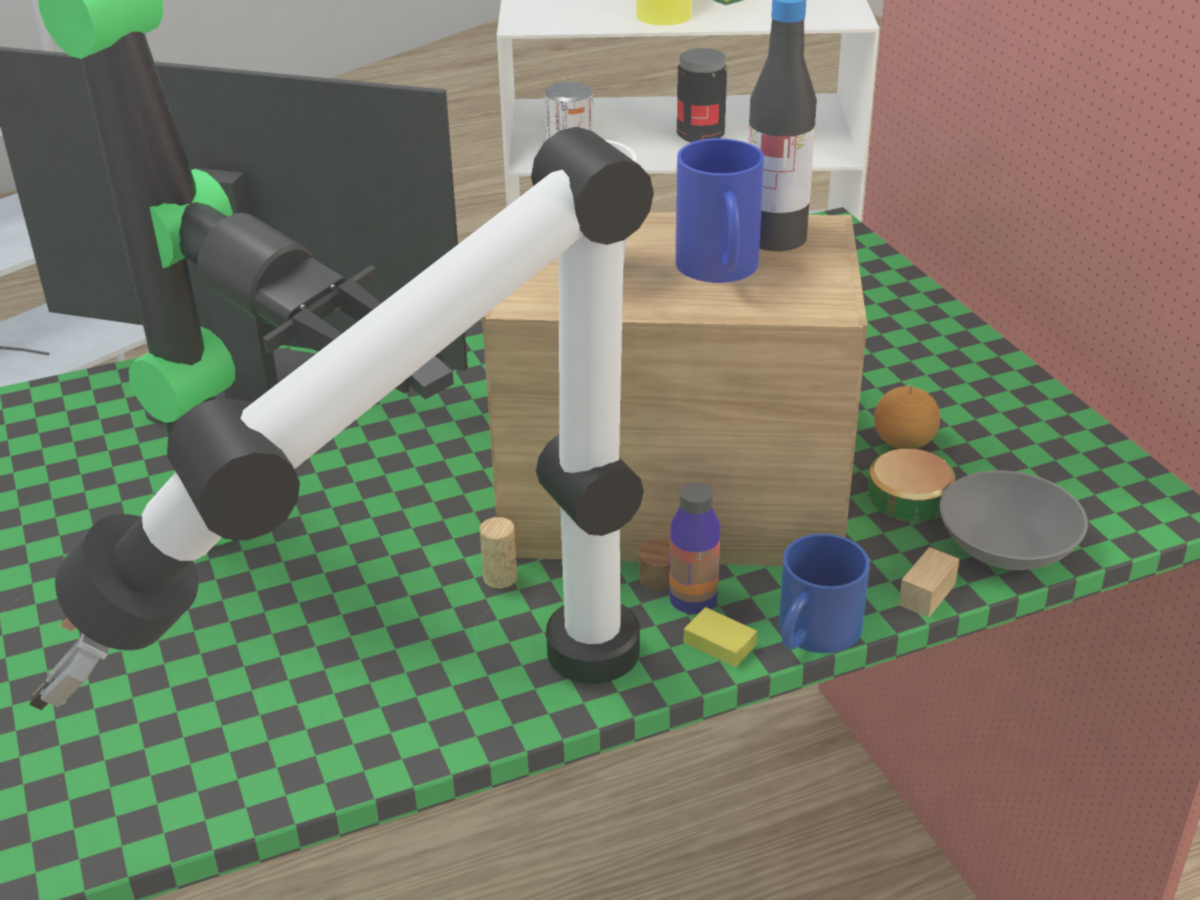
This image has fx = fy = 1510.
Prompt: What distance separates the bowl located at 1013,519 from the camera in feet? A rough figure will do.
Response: Roughly 5 feet.

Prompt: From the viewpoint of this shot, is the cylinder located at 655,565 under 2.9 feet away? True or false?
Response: False.

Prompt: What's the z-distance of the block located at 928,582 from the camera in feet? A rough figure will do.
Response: Roughly 5 feet.

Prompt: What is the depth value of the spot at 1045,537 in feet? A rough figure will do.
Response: Roughly 5 feet.

